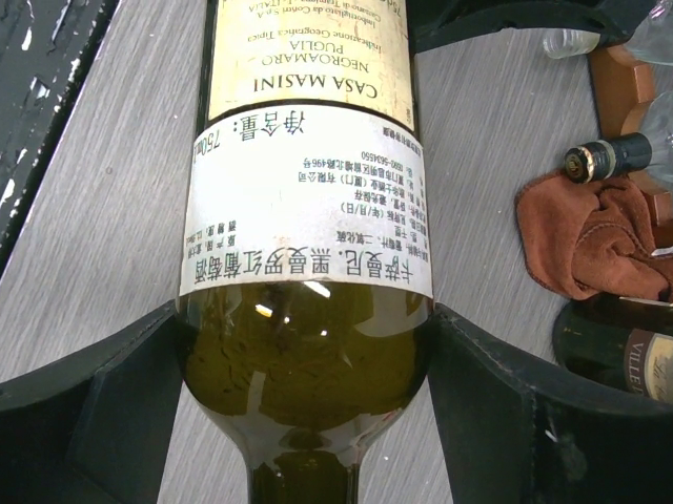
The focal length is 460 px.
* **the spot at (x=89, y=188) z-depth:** 28.0 cm.
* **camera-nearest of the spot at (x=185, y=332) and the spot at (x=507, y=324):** The spot at (x=185, y=332).
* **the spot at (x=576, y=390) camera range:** 7.8 cm.
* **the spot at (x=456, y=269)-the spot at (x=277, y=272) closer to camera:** The spot at (x=277, y=272).
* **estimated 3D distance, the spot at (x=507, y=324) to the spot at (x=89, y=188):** 32.0 cm.
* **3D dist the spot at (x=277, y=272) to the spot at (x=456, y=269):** 27.3 cm.
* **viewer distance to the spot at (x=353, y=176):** 11.0 cm.
